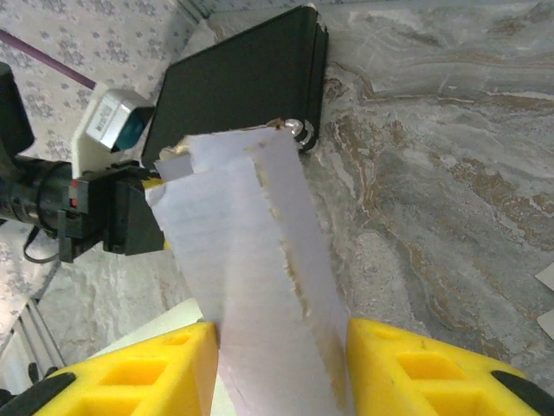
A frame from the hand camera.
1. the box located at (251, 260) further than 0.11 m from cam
nope
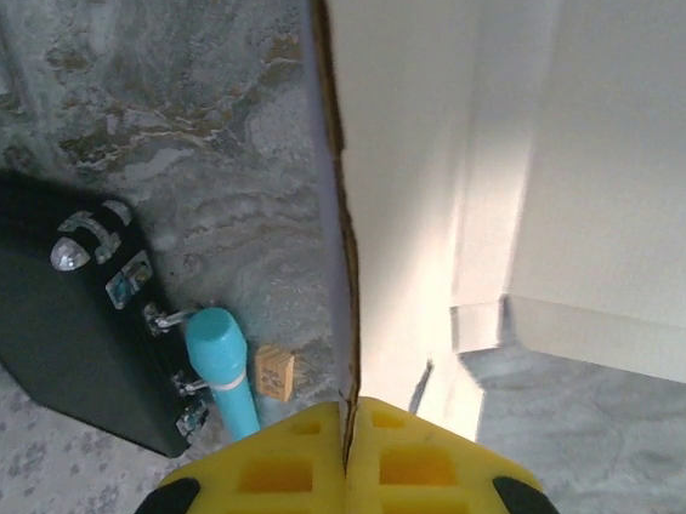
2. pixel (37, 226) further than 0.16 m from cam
yep
